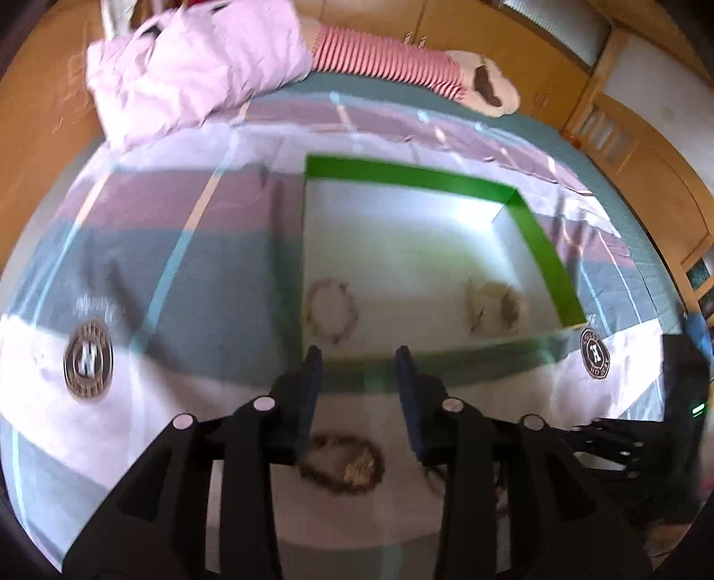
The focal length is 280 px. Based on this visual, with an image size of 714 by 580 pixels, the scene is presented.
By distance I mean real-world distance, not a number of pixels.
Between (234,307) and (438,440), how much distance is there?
21.1 cm

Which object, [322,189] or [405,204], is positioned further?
[405,204]

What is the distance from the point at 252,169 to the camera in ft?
1.089

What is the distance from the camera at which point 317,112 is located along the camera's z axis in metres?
0.471

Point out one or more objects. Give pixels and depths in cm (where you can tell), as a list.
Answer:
- bedspread [134,268]: 22.2 cm
- pink bead bracelet [331,312]
- beige watch [493,308]: 26.1 cm
- striped plush toy [393,58]: 67.6 cm
- pink pillow [197,67]
- brown bracelet [344,464]

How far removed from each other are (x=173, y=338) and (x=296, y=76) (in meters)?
0.664

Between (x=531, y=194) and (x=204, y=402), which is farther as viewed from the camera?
(x=531, y=194)

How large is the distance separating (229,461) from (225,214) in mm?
287

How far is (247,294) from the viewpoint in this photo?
237 millimetres

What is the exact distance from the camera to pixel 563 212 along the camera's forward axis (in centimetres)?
46.3

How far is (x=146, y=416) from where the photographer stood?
0.504 feet

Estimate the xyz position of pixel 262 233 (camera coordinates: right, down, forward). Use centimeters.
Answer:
(-10.0, -5.3, 27.7)

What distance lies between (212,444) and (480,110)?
102.7 cm

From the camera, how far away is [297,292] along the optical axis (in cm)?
24.8

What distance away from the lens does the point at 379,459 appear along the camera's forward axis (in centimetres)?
18.2

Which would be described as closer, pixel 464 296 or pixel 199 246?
pixel 199 246

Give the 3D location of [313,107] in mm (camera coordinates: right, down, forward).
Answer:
(-90, -368, 483)

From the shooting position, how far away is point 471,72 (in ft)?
2.272
